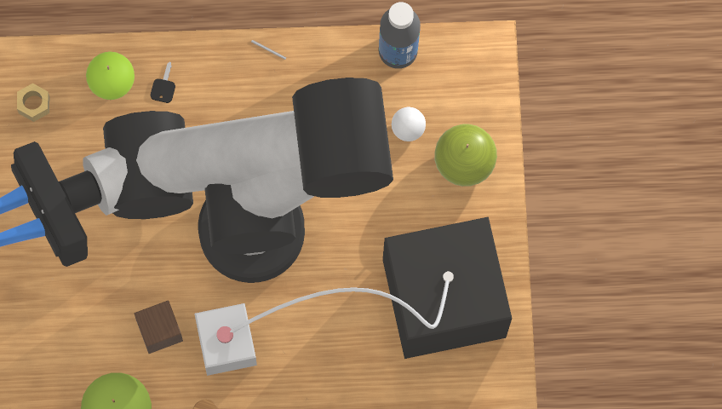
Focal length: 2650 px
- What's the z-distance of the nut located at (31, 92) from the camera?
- 3.31 m
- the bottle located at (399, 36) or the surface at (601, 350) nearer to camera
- the bottle located at (399, 36)
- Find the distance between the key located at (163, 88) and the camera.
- 3.33 m
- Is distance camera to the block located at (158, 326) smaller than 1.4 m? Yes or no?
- no
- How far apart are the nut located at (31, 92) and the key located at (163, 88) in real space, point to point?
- 0.16 m
